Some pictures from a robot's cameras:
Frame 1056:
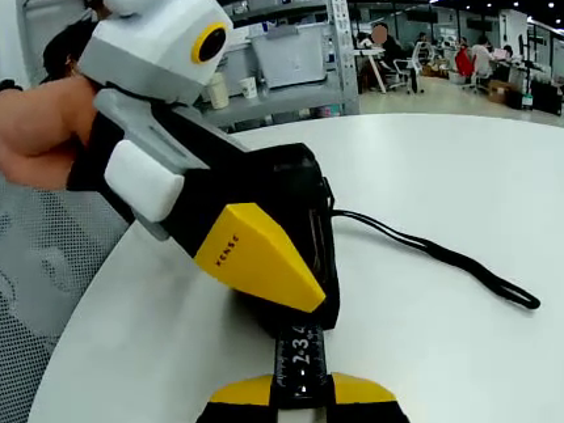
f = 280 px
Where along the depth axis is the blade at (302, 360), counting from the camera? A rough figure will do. 108 millimeters
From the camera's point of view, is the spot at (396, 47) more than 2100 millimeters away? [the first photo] yes
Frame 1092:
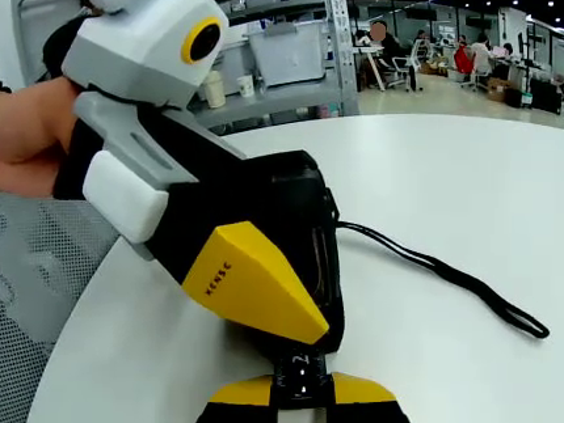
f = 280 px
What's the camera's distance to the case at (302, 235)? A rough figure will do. 107 millimeters
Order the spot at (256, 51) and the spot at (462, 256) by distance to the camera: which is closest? the spot at (462, 256)
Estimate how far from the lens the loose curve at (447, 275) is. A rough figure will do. 146 millimeters
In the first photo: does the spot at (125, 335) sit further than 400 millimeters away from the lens no
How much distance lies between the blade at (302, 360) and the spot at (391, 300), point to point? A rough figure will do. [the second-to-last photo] 71 millimeters
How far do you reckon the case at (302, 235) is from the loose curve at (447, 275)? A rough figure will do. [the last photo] 107 millimeters
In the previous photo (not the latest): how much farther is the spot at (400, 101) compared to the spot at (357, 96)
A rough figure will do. 2428 millimeters
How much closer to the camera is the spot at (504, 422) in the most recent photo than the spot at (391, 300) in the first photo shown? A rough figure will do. 81 millimeters
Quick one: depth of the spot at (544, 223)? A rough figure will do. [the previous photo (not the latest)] 164 millimeters
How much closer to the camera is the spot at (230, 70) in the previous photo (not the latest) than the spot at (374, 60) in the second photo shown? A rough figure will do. 2638 millimeters
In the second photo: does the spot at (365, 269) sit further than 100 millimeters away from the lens yes
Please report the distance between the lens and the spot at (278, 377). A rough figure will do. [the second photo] 102 millimeters
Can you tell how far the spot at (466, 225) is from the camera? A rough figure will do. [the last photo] 182 millimeters
